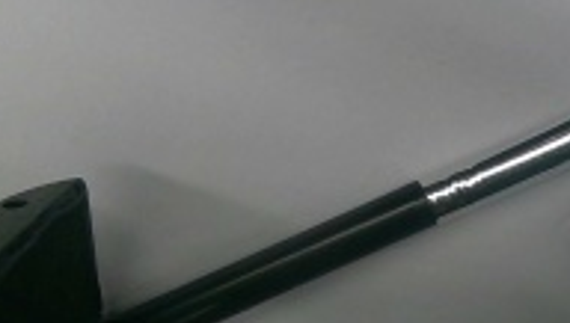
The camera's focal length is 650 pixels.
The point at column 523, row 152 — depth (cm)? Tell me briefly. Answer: Its depth is about 10.6cm.
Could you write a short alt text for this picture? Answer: A slender rod, part black and part shiny metal, slants across a plain grey background.
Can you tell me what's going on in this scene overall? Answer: This is a dim, slightly blurry close-up of a slim object with a black section and a shiny silver section, running diagonally up to the right. A dark wedge-like piece, probably part of the gripper, shows at the lower left. The rest of the view is a plain grey surface with a soft shadow.
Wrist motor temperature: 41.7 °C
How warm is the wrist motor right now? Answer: The wrist motor is at 41.7 °C.
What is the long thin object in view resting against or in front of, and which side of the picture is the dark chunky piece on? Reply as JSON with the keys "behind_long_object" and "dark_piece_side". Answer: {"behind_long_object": "plain grey surface", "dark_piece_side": "left"}
